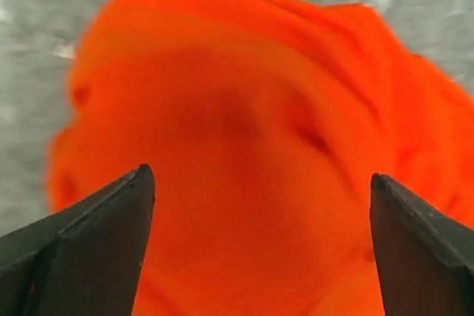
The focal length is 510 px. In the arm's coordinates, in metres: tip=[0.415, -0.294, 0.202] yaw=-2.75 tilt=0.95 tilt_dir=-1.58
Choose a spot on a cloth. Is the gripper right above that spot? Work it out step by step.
Cloth: at (264, 103)
Spot straight below the gripper: (165, 153)
Offset right in the image ≈ 0.047 m
Offset up in the image ≈ 0.025 m
Image right, in the arm's axes = (cos(yaw), sin(yaw)) = (cos(-2.75), sin(-2.75)) = (-0.924, -0.382)
Image up, in the arm's axes = (-sin(yaw), cos(yaw)) = (0.382, -0.924)
Move = offset right * image right + offset up * image up = 0.047 * (-0.924, -0.382) + 0.025 * (0.382, -0.924) = (-0.034, -0.041) m
Goal = tip + move = (0.415, -0.294) + (-0.034, -0.041) = (0.381, -0.335) m
Length of the move = sqrt((-0.034)^2 + (-0.041)^2) = 0.053 m
Lined up (within 0.02 m)? 0.053 >= 0.02, so no
